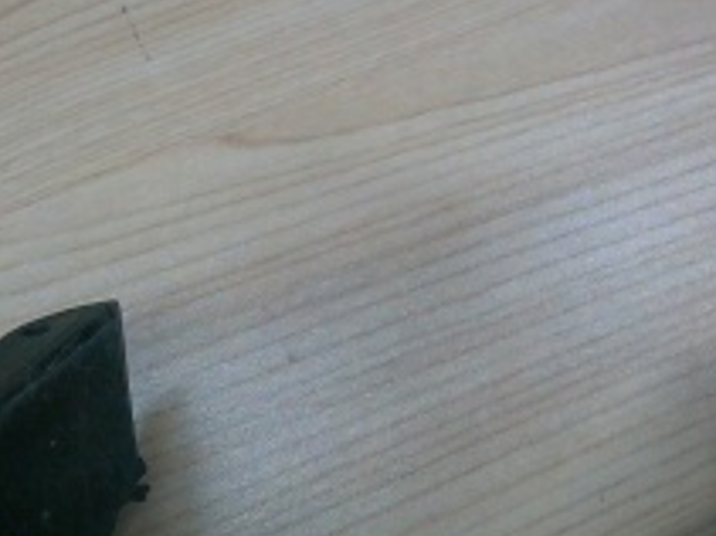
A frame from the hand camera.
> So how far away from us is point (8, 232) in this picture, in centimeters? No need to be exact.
15 cm
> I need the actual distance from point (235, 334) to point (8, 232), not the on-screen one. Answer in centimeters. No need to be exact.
5 cm
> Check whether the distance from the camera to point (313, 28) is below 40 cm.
yes
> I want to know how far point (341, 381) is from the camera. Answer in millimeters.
137 mm
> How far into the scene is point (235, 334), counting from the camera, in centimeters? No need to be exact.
14 cm
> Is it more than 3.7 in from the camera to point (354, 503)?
yes
